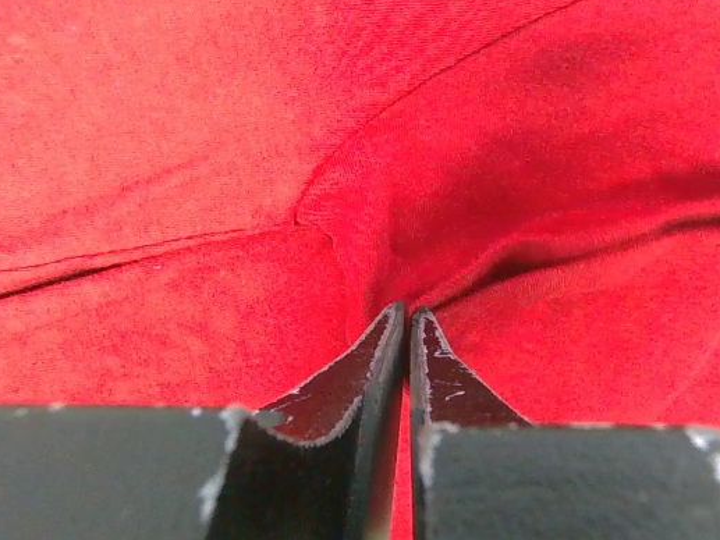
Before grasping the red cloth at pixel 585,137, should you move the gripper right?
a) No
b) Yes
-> b
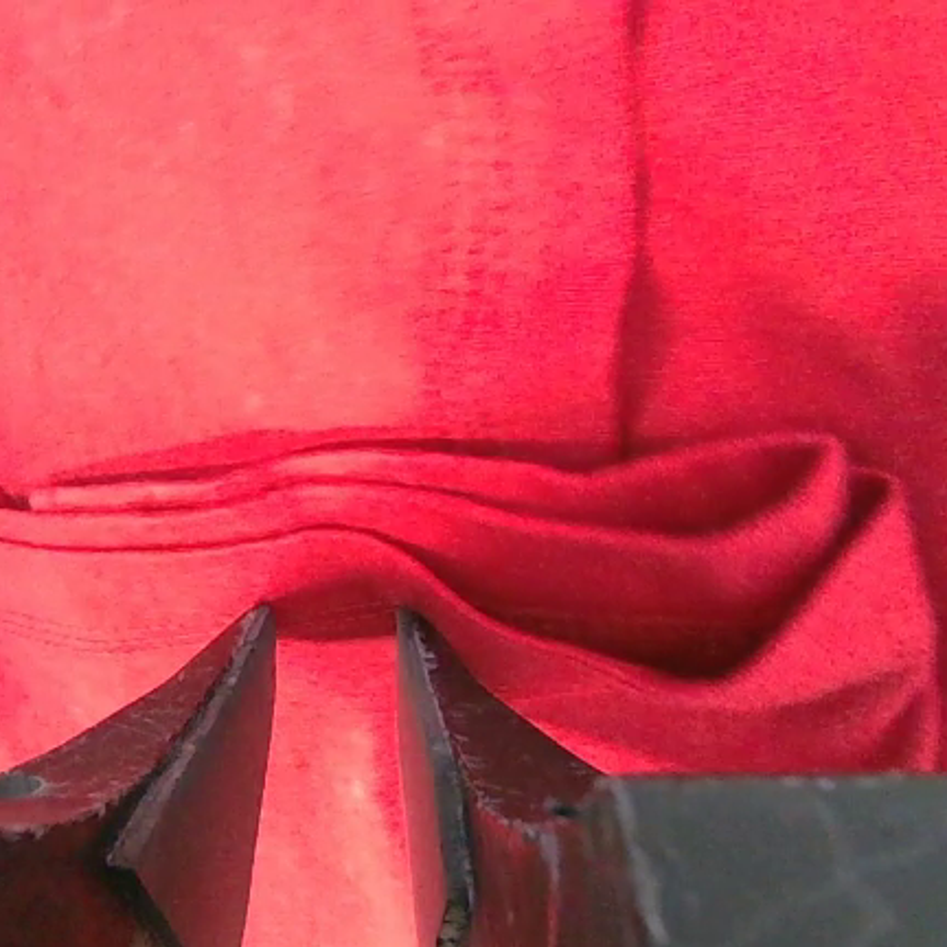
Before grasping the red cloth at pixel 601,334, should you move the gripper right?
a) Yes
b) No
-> a
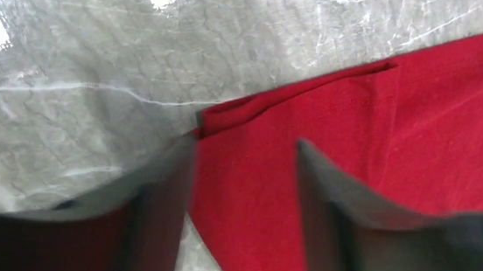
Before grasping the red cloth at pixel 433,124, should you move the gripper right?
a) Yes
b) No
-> a
